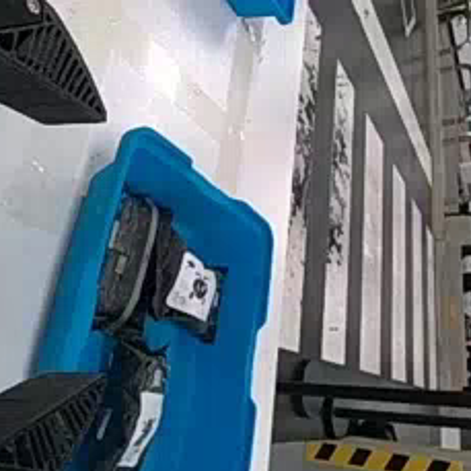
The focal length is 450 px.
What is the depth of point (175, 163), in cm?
39.8
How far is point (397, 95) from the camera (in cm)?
537.2
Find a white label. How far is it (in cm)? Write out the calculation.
Pixel: (192, 293)
Opposite edges: (186, 311), (203, 267)
Span in the image = √((203 − 186)² + (311 − 267)²) = 47 px
True span ≈ 4.8 cm
Distance = focal length × true span ÷ span in the image = 450 × 4.8 ÷ 47 = 46.0 cm
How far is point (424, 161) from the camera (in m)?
6.573
